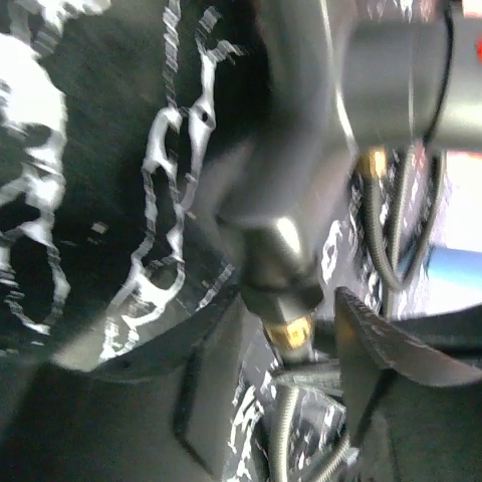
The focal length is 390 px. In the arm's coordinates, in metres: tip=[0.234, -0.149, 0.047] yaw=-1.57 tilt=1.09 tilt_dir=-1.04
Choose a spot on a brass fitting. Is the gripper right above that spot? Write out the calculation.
Brass fitting: pixel (292, 335)
Spot straight below the gripper: (204, 268)
Gap right in the picture ≈ 0.004 m
Gap up in the picture ≈ -0.021 m
Picture right, in the arm's axes = (cos(yaw), sin(yaw)) = (cos(-1.57), sin(-1.57)) = (0.001, -1.000)
Picture up, in the arm's axes = (-sin(yaw), cos(yaw)) = (1.000, 0.001)
Move = gap right × picture right + gap up × picture up = 0.004 × (0.001, -1.000) + (-0.021) × (1.000, 0.001) = (-0.021, -0.004) m
Goal = tip + move = (0.234, -0.149) + (-0.021, -0.004) = (0.213, -0.153) m
Distance to move = √((-0.021)² + (-0.004)²) = 0.021 m
Lined up (within 0.02 m)? 0.021 ≥ 0.02, so no
